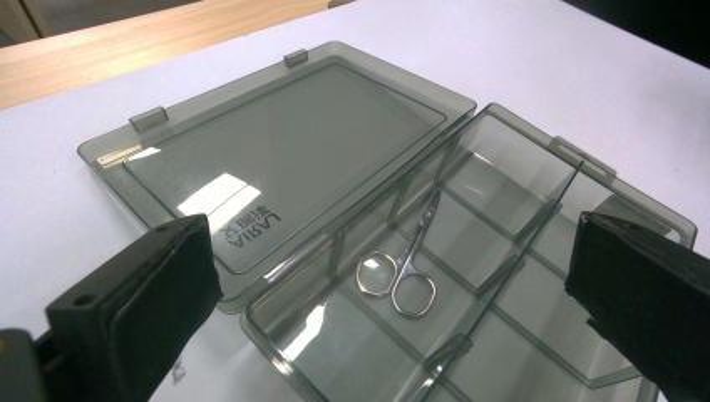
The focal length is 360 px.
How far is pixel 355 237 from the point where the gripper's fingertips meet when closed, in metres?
0.08

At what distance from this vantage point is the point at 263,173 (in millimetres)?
217

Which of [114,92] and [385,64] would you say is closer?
[114,92]

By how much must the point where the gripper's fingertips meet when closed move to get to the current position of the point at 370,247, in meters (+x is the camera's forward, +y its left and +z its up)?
(0.084, 0.001, -0.017)

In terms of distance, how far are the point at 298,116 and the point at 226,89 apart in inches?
2.16

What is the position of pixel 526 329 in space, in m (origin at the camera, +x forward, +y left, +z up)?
(0.185, -0.088, -0.065)

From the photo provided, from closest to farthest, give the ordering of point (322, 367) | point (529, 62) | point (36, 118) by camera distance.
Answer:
point (322, 367) < point (36, 118) < point (529, 62)

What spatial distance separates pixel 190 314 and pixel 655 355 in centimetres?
8.5

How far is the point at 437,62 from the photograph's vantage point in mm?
326

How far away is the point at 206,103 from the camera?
0.24 meters

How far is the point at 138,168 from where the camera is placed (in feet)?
0.67

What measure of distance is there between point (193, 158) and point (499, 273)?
18.8 centimetres

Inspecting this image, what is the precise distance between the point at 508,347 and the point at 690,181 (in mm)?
238

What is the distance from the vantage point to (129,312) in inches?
2.20

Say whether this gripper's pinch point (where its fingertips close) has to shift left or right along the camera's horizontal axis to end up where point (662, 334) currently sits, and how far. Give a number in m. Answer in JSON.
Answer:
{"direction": "right", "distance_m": 0.042}

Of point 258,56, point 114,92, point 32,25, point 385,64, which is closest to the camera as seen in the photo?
point 114,92

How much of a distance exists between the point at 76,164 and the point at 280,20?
24.9cm

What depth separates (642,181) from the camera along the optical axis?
0.28 m

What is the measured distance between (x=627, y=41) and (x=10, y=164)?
58.4 centimetres

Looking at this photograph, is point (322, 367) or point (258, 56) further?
point (258, 56)

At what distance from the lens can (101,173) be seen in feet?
0.65

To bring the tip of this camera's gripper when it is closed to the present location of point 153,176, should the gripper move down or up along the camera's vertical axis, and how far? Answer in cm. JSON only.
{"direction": "up", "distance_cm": 2.1}

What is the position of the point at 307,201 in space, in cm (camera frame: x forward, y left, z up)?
(21.0, 2.8, 0.0)

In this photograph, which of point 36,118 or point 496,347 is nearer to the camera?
point 496,347

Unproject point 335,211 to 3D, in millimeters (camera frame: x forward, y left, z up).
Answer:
(209, 11, -6)

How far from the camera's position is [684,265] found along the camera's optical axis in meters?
0.06

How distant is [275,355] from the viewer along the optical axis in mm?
152
